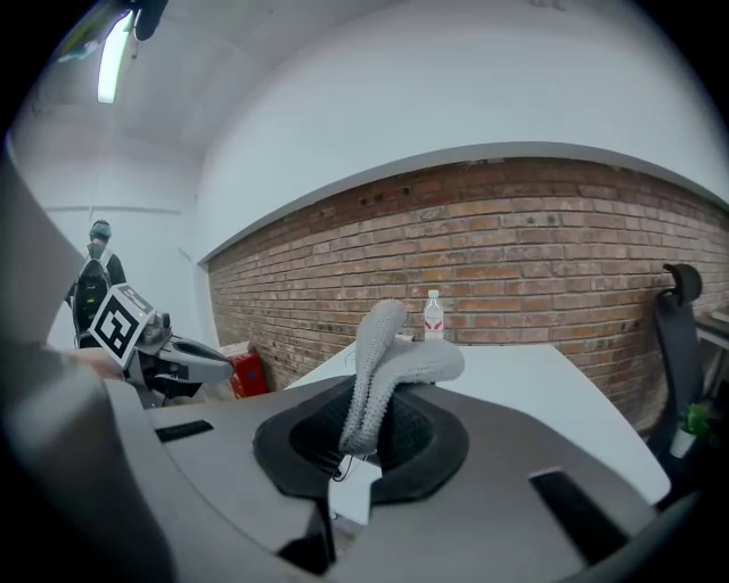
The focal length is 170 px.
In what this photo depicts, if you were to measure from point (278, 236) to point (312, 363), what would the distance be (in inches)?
32.90

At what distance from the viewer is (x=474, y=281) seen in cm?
55.7

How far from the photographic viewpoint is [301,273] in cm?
94.4

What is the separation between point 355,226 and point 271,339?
1.02 meters

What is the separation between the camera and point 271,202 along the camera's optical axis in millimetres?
811

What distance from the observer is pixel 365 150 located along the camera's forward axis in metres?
0.54

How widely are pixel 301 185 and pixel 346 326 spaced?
0.71 meters

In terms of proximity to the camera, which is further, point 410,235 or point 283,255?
point 283,255

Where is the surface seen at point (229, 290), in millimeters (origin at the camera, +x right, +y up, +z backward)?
(-1381, -6, -1483)

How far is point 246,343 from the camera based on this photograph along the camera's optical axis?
1249mm

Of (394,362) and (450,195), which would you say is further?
(450,195)

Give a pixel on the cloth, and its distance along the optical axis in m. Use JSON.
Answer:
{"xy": [393, 358], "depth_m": 0.098}

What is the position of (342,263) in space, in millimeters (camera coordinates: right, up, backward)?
(-111, 127, -807)

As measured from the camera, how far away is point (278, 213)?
0.86 meters

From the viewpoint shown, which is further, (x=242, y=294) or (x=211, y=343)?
(x=211, y=343)

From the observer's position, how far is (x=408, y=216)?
0.64 meters

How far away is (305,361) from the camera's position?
100.6 centimetres

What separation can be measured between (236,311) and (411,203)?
5.734ft
